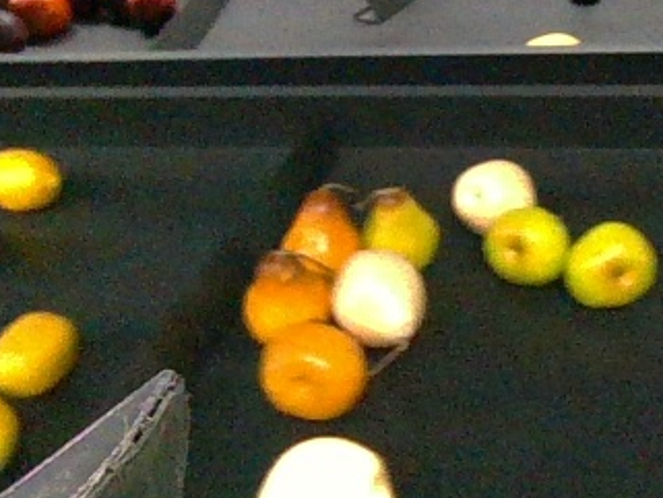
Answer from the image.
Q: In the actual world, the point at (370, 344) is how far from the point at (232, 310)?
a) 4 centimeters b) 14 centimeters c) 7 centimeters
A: b
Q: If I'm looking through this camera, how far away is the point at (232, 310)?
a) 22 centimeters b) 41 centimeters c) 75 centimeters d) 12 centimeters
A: c
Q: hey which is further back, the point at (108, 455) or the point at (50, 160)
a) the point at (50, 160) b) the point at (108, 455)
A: a
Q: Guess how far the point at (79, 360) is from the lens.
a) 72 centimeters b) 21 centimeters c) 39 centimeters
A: a
